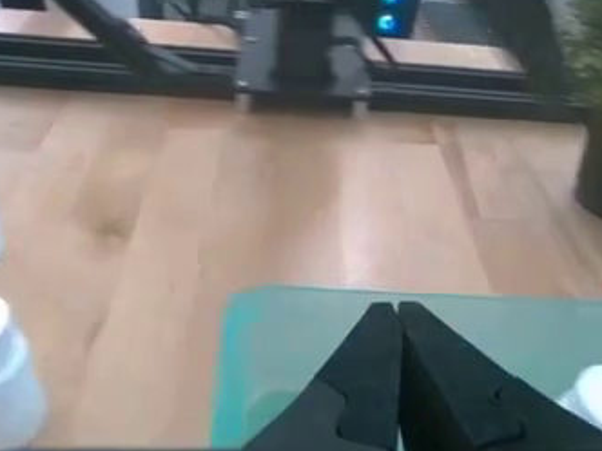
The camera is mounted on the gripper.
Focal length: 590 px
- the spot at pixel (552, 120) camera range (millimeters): 577
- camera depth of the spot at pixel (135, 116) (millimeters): 525
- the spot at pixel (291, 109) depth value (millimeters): 555
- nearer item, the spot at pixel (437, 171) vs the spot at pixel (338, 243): spot at pixel (338, 243)
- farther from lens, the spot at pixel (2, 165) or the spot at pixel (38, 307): spot at pixel (2, 165)
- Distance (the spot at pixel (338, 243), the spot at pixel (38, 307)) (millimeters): 188
